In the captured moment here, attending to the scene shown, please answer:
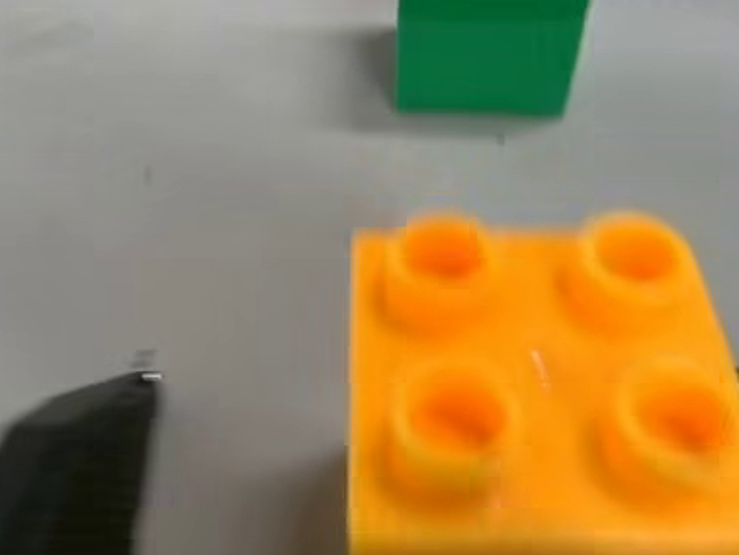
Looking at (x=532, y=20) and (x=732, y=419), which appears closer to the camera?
(x=732, y=419)

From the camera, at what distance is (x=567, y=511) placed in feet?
0.20

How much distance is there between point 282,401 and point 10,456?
0.04 metres

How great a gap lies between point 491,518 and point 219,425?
0.05 metres

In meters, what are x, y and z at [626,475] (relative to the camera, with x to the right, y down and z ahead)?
(0.021, 0.016, 0.063)

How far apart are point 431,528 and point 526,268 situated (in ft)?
0.10

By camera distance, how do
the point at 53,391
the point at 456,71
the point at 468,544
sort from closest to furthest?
the point at 468,544, the point at 53,391, the point at 456,71

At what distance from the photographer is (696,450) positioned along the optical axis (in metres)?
0.07

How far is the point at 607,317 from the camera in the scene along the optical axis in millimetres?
77

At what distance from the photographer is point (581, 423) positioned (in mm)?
68

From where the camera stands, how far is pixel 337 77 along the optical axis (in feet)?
0.53

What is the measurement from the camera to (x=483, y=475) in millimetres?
61

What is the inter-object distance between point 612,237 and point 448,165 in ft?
0.22

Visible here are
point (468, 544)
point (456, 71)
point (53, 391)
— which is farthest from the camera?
point (456, 71)

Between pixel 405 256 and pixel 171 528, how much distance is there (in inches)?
1.74

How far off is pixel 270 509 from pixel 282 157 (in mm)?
73

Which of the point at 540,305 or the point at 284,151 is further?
the point at 284,151

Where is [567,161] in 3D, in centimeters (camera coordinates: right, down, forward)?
(3.6, -2.1, 14.4)

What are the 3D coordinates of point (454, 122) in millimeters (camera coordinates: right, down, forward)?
(16, -29, 151)

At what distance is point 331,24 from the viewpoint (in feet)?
0.57

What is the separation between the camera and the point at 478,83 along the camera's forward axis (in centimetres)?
14.5

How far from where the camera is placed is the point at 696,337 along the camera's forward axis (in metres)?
0.08

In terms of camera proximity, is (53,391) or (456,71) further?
(456,71)
